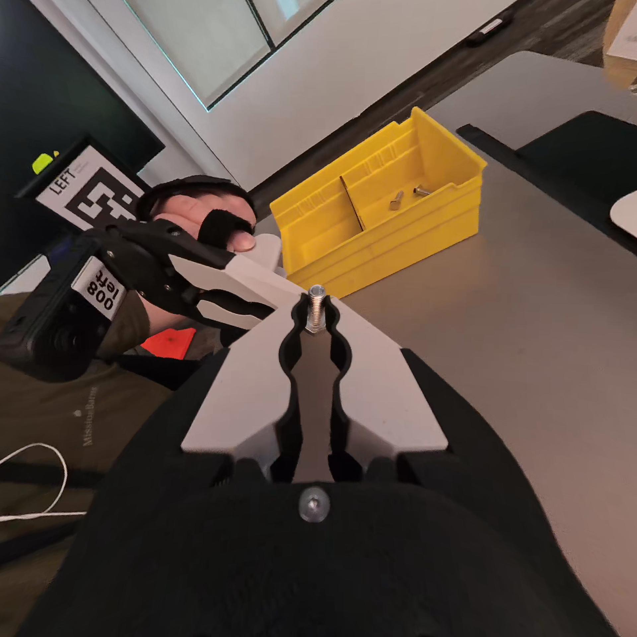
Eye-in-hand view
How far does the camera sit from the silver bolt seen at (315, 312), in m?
The depth is 0.142 metres.

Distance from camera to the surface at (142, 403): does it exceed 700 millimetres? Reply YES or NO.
NO.

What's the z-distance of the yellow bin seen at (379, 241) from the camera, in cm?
Roughly 33.9 centimetres from the viewpoint.

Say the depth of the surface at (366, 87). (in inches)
About 89.4 inches.

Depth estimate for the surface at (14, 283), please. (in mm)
I'd say 2310 millimetres.

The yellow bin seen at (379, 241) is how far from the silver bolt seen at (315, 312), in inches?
Roughly 9.1 inches.

